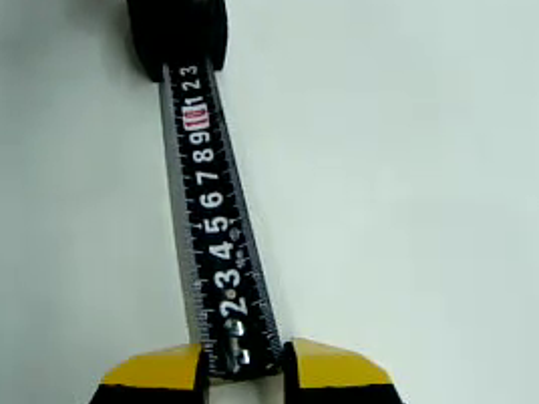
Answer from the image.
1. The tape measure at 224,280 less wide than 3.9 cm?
yes
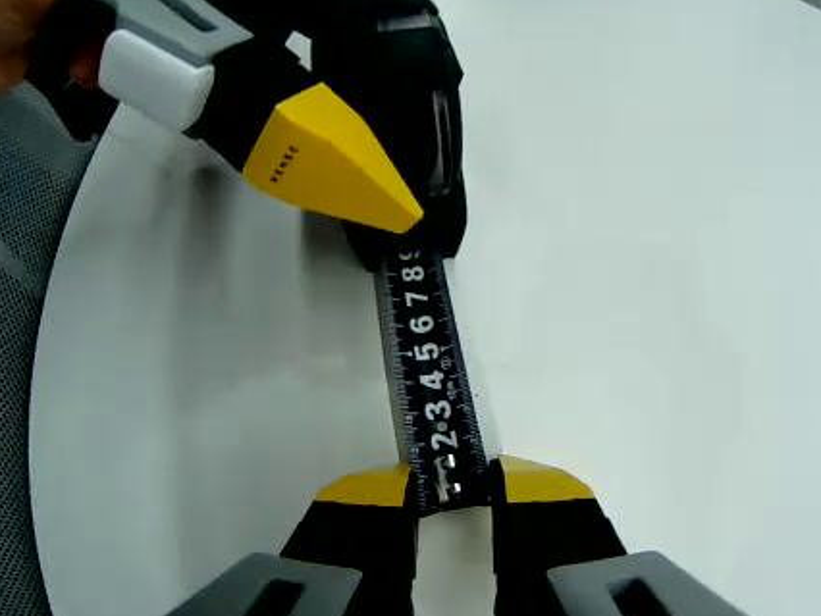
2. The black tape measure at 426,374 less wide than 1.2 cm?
no
